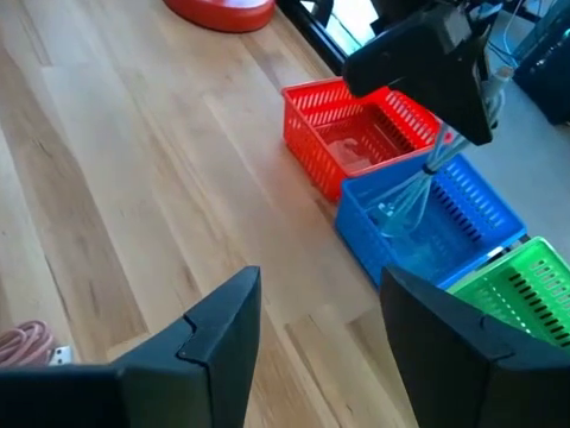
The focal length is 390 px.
### depth from camera for the spot at pixel (252, 370)
[cm] Number only.
9.1

### Depth to the spot at pixel (531, 346), please. [cm] Number only.
6.2

### how far away is the spot at pixel (201, 193) from the camera in this shot
[cm] Number only.
34.2

### Depth ordering question: the spot at pixel (416, 404) in front of the spot at pixel (538, 123) relative to the camera? Answer yes or no.
yes

### Depth to the spot at pixel (42, 245), please. [cm] Number only.
27.9

### how far away is the spot at pixel (350, 263) from the camera in this shot
[cm] Number only.
34.6

